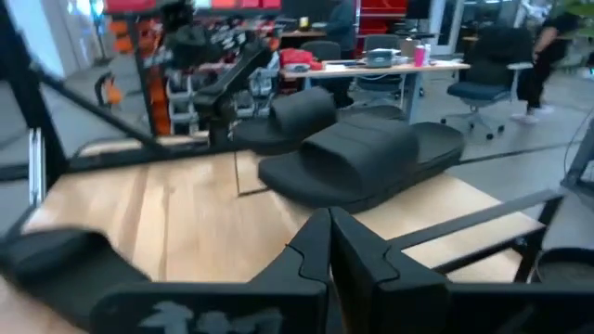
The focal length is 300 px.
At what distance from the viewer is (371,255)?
6.9 centimetres

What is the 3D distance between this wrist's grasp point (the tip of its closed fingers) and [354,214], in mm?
179

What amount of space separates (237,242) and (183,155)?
351 mm

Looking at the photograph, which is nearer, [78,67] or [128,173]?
[128,173]

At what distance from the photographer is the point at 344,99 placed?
293.0 centimetres

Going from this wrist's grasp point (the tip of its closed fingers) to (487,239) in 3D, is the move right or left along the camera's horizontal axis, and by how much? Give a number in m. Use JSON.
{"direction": "right", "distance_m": 0.144}

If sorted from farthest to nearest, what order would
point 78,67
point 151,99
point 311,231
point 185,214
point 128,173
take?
point 78,67, point 151,99, point 128,173, point 185,214, point 311,231

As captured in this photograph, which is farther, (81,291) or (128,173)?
(128,173)

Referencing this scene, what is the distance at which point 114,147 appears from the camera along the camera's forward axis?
2.406ft

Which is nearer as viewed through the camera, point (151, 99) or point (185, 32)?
point (185, 32)

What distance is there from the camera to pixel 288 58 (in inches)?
92.39

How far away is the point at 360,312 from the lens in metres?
0.068

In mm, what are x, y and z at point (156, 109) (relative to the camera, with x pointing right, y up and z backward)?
(-1100, 450, -2324)

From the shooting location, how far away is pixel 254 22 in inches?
80.32

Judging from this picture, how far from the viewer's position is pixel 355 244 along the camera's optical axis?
0.074 meters

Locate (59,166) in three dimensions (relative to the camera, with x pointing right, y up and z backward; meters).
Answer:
(-0.504, 0.001, -0.630)

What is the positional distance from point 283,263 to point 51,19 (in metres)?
5.133

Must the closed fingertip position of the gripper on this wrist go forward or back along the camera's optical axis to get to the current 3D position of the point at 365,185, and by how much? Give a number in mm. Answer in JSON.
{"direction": "forward", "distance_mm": 154}

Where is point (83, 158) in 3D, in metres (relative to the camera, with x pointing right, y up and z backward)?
(-0.494, 0.020, -0.684)

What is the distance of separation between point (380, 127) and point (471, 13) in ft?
16.463

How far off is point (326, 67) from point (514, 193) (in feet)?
5.379

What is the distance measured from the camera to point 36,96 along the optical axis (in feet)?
1.879

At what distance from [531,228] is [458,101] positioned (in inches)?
152.99

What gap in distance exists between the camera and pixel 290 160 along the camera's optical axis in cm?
31.6

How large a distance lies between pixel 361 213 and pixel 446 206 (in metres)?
0.096

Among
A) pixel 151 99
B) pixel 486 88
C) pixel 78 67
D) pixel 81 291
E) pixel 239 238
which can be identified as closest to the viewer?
pixel 81 291

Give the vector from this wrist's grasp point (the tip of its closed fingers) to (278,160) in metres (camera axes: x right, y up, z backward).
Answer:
(-0.030, 0.025, -0.201)
